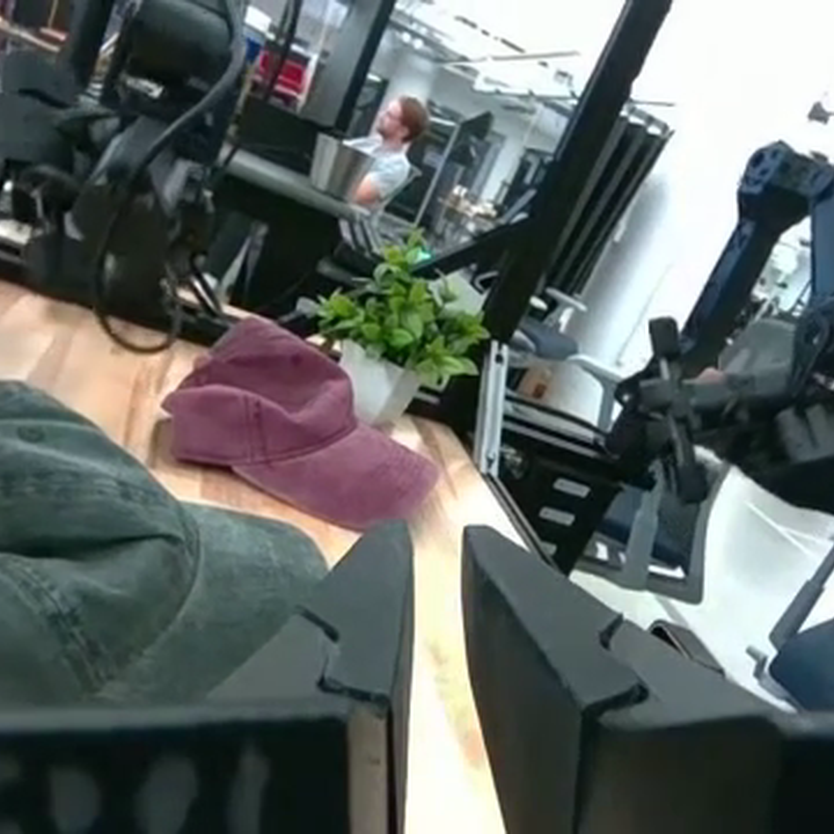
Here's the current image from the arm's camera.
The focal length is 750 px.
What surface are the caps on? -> A light wooden tabletop.
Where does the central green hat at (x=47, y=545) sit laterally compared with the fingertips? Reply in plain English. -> Centering the tool tip on the central green hat at (x=47, y=545) calls for a sideways translation of 6.0 inches to the left.
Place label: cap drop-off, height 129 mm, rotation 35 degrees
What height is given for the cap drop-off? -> 129 mm
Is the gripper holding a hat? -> No, it's empty.
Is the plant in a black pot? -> No, the pot is white.
